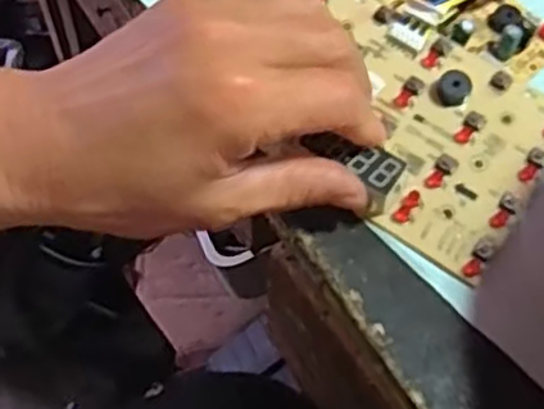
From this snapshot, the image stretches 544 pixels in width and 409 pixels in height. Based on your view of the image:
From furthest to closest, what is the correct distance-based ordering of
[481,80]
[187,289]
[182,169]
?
[187,289]
[481,80]
[182,169]

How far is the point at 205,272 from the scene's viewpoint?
985 mm

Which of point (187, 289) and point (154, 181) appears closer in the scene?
point (154, 181)

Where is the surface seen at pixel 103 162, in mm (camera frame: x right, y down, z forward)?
(-54, -14, 263)

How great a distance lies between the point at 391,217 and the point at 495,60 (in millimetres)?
88

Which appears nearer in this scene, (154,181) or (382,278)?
(154,181)

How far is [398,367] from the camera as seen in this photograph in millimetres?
296

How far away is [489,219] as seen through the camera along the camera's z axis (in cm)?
31.5

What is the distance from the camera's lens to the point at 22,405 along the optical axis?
43.52 inches

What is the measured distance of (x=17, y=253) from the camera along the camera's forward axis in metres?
1.054

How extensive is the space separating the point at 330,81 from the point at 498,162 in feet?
0.305

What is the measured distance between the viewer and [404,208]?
0.318 m

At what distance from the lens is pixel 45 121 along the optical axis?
0.890 feet

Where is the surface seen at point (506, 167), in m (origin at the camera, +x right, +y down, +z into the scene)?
(0.095, -0.015, 0.322)

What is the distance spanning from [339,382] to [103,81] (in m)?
0.204

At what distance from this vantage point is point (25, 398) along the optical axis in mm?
1109

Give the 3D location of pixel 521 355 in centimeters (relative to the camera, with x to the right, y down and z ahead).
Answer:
(9.1, 5.5, 29.6)

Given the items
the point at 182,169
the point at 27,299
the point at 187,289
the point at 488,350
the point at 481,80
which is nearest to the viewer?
the point at 182,169

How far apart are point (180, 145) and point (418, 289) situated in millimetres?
112

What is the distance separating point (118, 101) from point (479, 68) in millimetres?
159

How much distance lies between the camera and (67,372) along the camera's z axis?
3.638 feet

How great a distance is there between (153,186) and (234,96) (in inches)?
1.61

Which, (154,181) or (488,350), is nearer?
(154,181)
